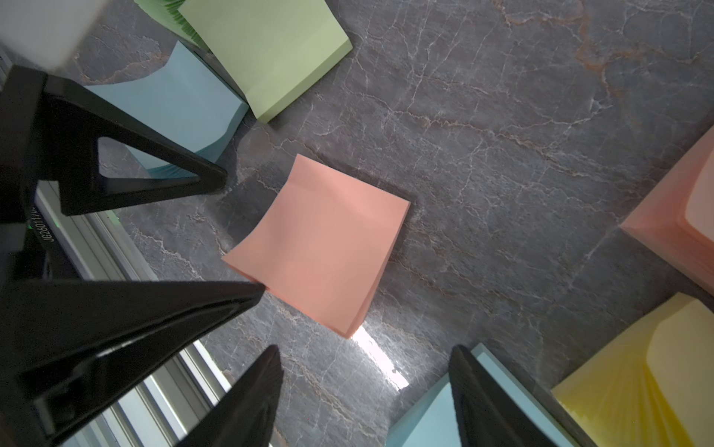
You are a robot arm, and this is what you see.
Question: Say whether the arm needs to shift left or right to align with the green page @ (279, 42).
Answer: left

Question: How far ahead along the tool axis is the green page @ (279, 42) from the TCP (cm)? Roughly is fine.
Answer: ~13 cm

